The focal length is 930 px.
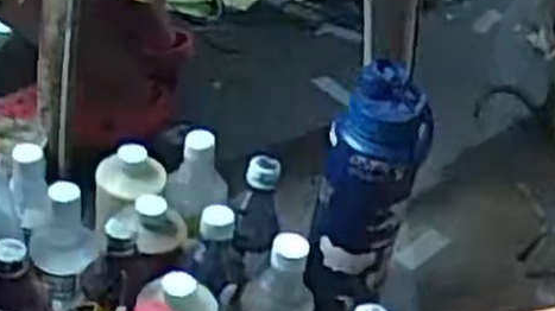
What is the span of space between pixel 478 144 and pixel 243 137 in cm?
33.4

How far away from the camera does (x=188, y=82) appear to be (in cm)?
132.9

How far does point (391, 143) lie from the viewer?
888 mm

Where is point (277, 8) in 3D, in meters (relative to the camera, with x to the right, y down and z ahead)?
(-0.001, -0.246, 1.570)

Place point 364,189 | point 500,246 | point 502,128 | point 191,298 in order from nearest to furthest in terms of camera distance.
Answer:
point 191,298, point 364,189, point 500,246, point 502,128

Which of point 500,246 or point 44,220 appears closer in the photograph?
point 44,220

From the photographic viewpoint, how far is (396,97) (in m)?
0.889

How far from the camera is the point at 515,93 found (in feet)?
4.661

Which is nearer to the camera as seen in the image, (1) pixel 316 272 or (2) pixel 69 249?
(2) pixel 69 249

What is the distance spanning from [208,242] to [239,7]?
78.2 cm

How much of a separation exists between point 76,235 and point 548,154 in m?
0.739

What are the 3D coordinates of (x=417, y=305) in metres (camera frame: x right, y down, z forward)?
(0.157, 0.170, 1.077)

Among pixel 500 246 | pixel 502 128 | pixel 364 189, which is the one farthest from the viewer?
pixel 502 128

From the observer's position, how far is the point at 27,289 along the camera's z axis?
0.854 metres

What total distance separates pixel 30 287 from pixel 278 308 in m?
0.234

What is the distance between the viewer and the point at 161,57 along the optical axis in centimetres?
130.7

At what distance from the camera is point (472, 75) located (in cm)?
150.3

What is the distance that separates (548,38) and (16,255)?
1.044 m

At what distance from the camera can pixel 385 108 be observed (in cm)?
88.6

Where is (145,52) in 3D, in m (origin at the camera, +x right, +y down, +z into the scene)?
(-0.185, -0.145, 1.298)

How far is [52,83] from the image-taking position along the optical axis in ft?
3.481

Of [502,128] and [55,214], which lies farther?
[502,128]

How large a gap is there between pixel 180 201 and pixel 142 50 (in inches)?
15.80
